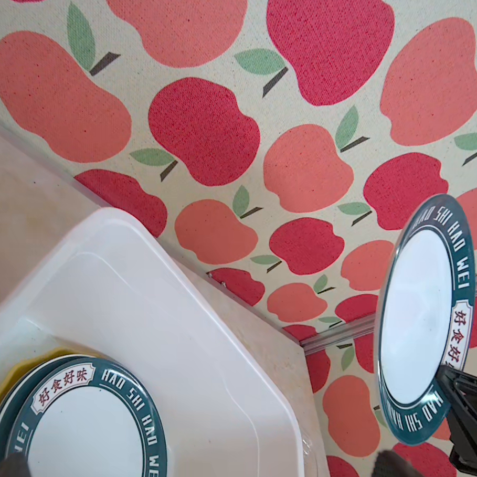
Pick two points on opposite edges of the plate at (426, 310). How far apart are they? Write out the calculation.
Real size ≈ 20.0 cm
Edges: (409, 445), (438, 195)
Apparent size = √((438 - 409)² + (445 - 195)²) = 252 px
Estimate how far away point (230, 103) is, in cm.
50.0
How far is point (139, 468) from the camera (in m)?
0.378
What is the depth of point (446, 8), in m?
0.433
